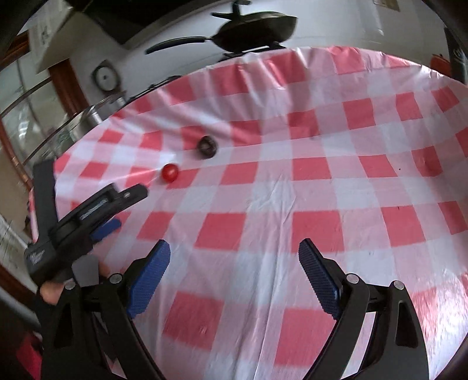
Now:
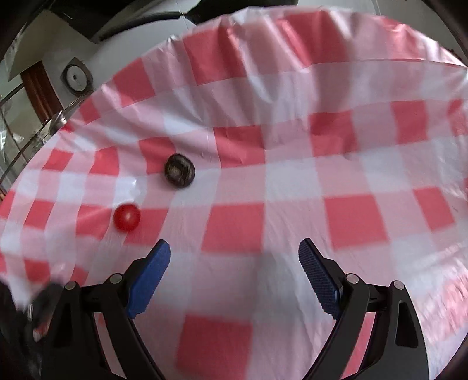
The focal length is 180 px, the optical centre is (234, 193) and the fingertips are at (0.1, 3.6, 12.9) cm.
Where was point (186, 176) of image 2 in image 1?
[211, 150]
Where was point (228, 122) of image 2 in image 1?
[239, 118]
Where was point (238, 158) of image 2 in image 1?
[245, 140]
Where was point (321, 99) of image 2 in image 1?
[293, 104]
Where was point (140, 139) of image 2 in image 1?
[182, 126]
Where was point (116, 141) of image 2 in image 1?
[163, 126]
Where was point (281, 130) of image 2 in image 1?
[270, 123]
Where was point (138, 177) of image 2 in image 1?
[177, 151]
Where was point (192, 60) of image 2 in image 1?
[220, 81]
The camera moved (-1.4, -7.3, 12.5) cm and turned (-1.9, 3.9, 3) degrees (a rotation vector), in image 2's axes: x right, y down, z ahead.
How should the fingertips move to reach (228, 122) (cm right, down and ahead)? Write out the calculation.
Match in image 1: (239, 118)
Lens distortion: too large to triangulate
Estimated depth ≈ 19.0 cm
Right of the camera ≈ -0.7 cm
Down from the camera ≈ -7.9 cm
From the fingertips = (right, down, depth) - fingertips = (-0.7, -7.9, 19.0) - (0.1, 3.6, 12.9) = (-0.8, -11.5, 6.1) cm
Would closing now pinch that exact spot? no
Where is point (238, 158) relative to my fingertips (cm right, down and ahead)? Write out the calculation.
Match in image 1: (245, 140)
Lens distortion: small
Without the rotation = (245, 140) rotated by (1.9, -3.9, -3) degrees = (230, 133)
Disparity in y = 133 - 158 = -25 px
Pixels from centre = 133 - 193 = -60 px
Depth = (focal length × move down - pixels from centre × move ahead) / disparity = (180 × (-7.3) - (-60) × 12.5) / (-25) = (-1314 - (-750)) / (-25) = -564 / (-25) = 22.6 cm
Right of the camera = (x - centre x) × depth / focal length = (238 - 234) × 22.6 / 180 = 0.5 cm
Down from the camera = (y - centre y) × depth / focal length = (158 - 193) × 22.6 / 180 = -4.4 cm
From the fingertips = (right, down, depth) - fingertips = (0.5, -4.4, 22.6) - (0.1, 3.6, 12.9) = (0.4, -8.0, 9.7) cm
Would closing now pinch that exact spot? no
